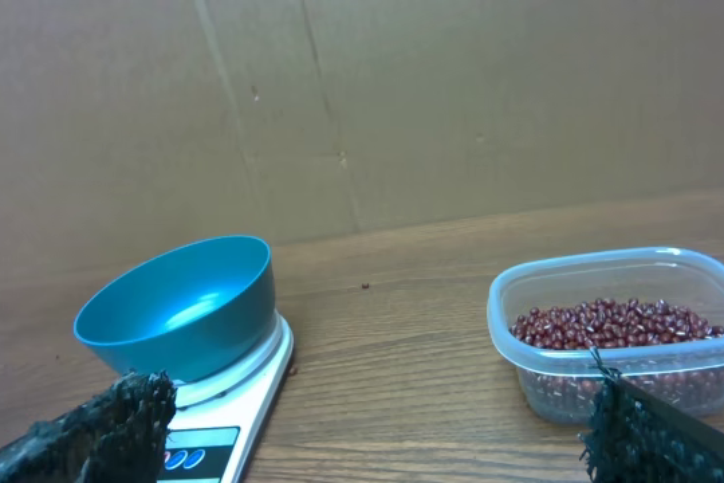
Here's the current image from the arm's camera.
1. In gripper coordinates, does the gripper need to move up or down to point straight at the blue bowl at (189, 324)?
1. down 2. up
1
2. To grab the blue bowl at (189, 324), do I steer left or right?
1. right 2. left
2
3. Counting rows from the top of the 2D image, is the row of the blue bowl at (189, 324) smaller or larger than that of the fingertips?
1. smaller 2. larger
1
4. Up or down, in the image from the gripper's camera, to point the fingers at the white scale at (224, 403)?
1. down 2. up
1
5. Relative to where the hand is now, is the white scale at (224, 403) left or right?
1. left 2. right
1
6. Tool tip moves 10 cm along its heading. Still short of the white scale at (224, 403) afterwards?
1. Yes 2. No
1
